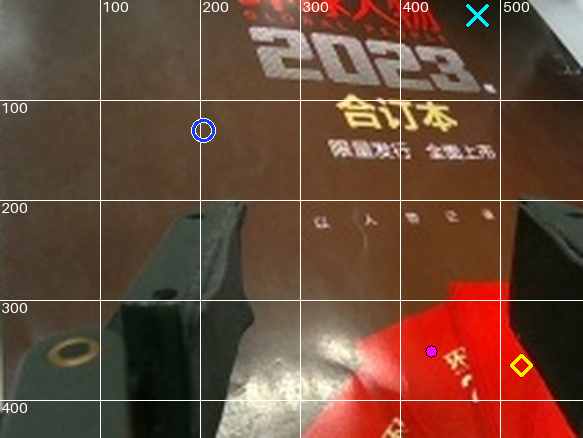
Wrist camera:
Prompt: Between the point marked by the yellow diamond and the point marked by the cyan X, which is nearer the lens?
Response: point marked by the yellow diamond

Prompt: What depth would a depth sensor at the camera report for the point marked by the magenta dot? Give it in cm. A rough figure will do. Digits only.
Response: 12

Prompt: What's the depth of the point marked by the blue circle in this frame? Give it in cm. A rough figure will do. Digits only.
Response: 14

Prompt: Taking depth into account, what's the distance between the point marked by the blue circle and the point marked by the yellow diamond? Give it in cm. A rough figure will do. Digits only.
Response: 9

